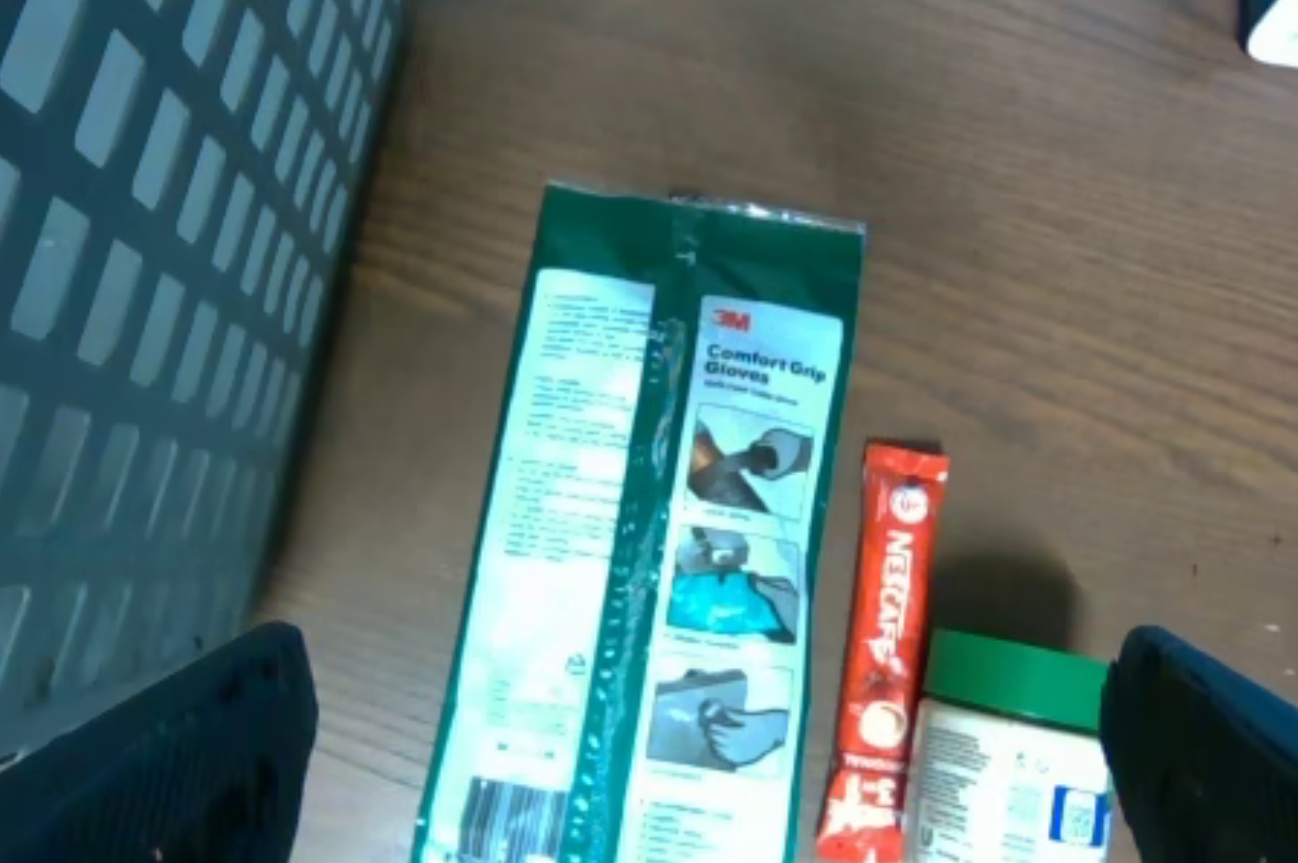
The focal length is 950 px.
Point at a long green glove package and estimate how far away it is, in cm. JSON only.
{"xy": [621, 731], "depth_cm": 34.2}
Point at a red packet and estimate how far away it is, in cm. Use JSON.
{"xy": [905, 476], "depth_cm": 37.9}
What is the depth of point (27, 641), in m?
0.19
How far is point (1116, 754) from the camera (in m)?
0.09
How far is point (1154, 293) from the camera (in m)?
0.41
